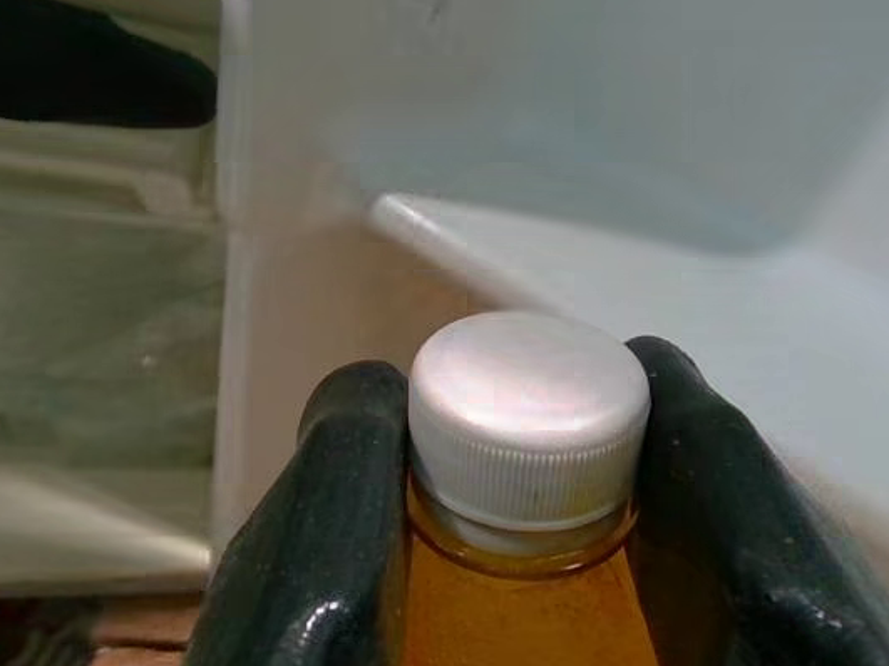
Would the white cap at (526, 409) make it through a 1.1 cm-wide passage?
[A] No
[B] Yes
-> [A]
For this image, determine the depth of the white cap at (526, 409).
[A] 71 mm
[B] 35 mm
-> [A]
